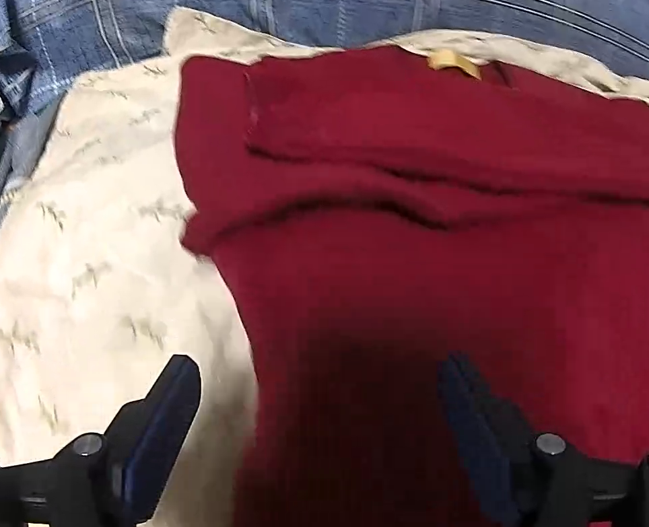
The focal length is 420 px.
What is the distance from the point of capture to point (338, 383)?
0.443 ft

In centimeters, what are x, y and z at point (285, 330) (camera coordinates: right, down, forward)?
(-1.4, 2.4, 14.7)

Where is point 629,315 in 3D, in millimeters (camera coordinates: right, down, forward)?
(143, 25, 155)

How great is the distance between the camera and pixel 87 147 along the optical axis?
24.0 cm

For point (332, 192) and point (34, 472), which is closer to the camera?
point (34, 472)

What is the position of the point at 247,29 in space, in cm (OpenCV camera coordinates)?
(-6.5, -19.7, 30.5)

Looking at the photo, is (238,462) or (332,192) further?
(332,192)

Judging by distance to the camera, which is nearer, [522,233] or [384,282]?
[384,282]

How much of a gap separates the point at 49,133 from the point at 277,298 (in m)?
0.261

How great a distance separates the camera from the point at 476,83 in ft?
0.816

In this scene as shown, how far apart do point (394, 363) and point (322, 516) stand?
5.8cm

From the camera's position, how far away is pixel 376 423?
12.7 cm

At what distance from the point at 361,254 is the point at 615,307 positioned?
0.124 m

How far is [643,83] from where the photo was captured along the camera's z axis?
34.5 cm

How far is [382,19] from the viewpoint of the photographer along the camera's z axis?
0.325 metres

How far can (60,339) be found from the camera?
15.5cm

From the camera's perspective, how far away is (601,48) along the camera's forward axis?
337 mm

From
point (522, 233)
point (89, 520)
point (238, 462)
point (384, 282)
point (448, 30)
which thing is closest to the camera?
point (89, 520)

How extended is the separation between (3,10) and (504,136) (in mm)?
432

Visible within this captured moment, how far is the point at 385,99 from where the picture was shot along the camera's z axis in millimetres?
218

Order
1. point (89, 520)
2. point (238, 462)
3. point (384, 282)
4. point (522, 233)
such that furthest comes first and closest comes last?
point (522, 233) → point (384, 282) → point (238, 462) → point (89, 520)

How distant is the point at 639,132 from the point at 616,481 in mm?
286

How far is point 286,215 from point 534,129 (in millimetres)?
159
